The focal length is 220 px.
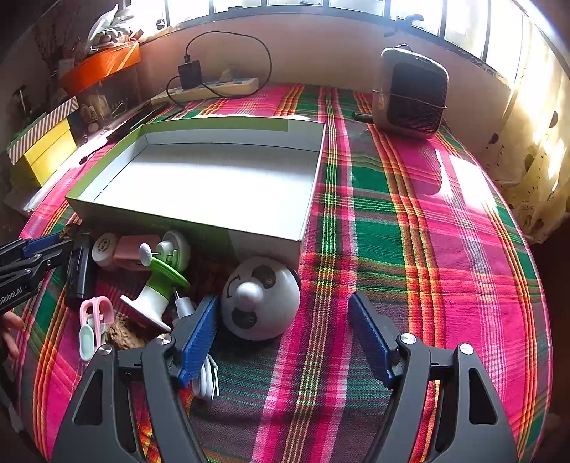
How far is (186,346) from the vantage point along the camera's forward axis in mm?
69

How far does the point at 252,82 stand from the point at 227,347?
1.526 ft

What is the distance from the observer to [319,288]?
0.128 metres

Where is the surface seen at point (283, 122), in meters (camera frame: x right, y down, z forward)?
(0.000, -0.117, 0.198)

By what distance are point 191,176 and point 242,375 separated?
17.8 cm

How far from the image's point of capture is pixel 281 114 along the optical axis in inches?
11.52

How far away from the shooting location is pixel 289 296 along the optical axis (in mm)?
104

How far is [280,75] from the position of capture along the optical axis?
427mm

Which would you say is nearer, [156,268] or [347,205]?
[156,268]

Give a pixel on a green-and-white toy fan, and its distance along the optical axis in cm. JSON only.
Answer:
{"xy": [160, 281], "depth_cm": 10.5}

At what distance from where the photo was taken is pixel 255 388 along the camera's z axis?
0.306 feet

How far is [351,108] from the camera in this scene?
12.97 inches

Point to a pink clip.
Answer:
[98,319]

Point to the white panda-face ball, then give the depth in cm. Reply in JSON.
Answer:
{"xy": [260, 297], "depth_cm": 10.1}

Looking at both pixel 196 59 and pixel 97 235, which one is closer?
pixel 97 235

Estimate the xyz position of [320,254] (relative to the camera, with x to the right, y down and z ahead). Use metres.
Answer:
(0.024, 0.010, 0.142)

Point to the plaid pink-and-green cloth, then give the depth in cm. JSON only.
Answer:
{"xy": [410, 232], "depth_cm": 15.4}

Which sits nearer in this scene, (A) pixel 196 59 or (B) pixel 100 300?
(B) pixel 100 300

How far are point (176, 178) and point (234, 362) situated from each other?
177 mm

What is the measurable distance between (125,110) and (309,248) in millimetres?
661

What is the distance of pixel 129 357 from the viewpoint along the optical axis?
60mm
